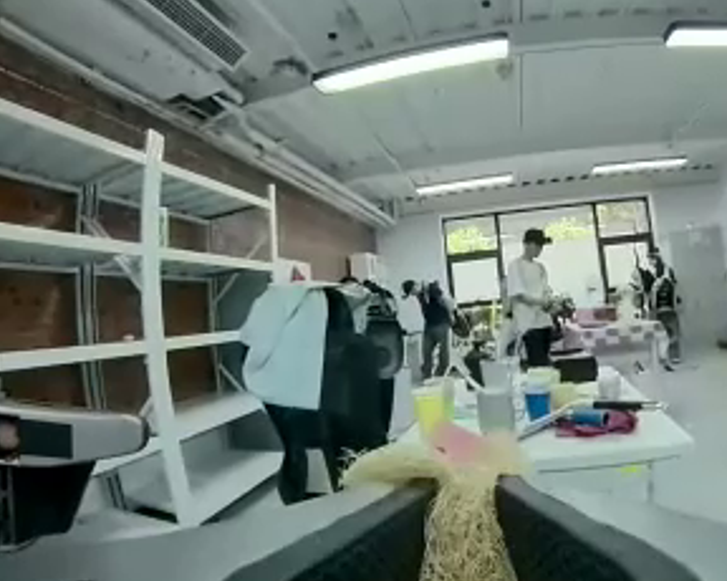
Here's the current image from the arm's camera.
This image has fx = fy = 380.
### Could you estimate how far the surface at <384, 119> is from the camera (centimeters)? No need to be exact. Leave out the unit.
347

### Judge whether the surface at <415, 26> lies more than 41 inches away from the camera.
Yes.

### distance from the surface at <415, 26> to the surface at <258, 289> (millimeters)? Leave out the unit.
2039

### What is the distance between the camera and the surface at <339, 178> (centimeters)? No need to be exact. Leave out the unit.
455

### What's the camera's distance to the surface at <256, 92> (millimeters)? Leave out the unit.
2749

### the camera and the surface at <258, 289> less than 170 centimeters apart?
No.

